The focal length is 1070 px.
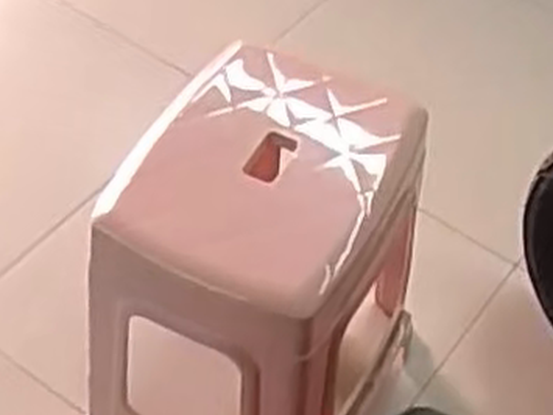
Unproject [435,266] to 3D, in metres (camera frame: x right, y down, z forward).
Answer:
(0.238, 0.088, 1.599)

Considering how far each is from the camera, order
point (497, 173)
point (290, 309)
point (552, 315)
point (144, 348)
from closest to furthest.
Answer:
1. point (290, 309)
2. point (144, 348)
3. point (552, 315)
4. point (497, 173)

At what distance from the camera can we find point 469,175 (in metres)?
2.120

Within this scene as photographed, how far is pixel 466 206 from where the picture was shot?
2.139 m

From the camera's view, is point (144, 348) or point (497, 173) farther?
point (497, 173)

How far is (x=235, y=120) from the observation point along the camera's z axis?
1.149 meters

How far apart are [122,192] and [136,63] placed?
3.231 feet

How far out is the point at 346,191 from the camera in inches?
43.46

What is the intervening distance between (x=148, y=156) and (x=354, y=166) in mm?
219

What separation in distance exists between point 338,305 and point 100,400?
331 millimetres

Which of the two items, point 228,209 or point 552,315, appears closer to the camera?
point 228,209

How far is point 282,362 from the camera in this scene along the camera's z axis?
41.16 inches

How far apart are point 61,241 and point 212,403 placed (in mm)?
625

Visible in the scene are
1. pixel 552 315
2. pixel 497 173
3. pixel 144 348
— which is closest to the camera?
pixel 144 348

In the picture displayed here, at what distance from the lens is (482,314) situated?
61.92 inches

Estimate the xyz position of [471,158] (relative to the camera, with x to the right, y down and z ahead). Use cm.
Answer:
(38.5, -9.7, 210.6)

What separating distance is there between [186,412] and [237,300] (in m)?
0.208

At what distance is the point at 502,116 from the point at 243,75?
100.2cm

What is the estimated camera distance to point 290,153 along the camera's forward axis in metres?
1.135

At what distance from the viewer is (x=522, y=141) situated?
2.083 m

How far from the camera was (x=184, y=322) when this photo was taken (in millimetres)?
1059

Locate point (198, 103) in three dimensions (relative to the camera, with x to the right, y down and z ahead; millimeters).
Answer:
(-84, -112, 1166)
